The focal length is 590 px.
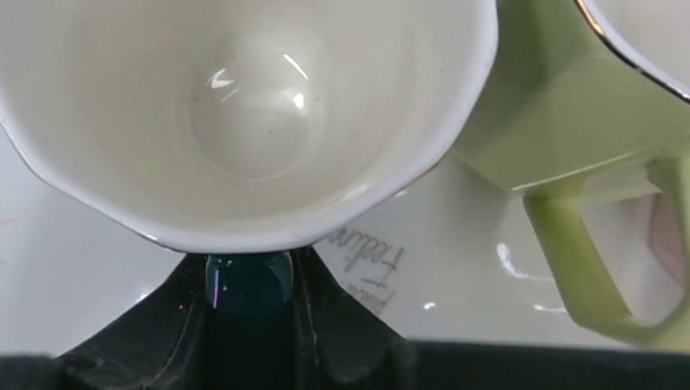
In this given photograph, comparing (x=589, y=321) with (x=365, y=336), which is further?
(x=589, y=321)

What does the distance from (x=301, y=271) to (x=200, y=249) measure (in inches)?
1.31

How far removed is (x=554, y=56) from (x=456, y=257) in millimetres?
100

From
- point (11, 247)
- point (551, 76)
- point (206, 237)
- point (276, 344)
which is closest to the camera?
point (206, 237)

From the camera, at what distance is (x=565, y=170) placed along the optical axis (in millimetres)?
153

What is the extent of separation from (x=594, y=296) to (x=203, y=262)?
3.58 inches

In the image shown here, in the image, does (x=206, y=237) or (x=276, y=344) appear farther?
(x=276, y=344)

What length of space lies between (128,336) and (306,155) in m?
0.078

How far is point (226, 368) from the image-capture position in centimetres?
10.2

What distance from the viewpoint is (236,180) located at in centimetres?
14.4

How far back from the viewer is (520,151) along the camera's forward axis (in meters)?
0.163

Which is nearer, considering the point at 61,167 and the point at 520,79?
the point at 61,167

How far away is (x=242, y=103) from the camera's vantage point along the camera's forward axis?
0.148 metres

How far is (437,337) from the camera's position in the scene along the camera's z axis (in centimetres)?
21.5

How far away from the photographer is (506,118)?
157mm

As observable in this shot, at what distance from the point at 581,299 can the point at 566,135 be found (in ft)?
0.127

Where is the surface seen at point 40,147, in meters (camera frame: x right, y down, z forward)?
(-0.046, -0.007, 0.082)

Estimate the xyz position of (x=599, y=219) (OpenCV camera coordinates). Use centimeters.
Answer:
(8.8, 0.8, 22.1)

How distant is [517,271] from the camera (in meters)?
0.215

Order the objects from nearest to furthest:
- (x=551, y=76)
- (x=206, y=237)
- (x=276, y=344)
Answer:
(x=206, y=237) → (x=276, y=344) → (x=551, y=76)

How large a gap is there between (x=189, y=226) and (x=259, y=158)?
65 mm

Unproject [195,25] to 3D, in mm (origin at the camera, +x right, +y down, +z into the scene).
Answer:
(-35, -40, 132)

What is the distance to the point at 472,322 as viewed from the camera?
211 millimetres
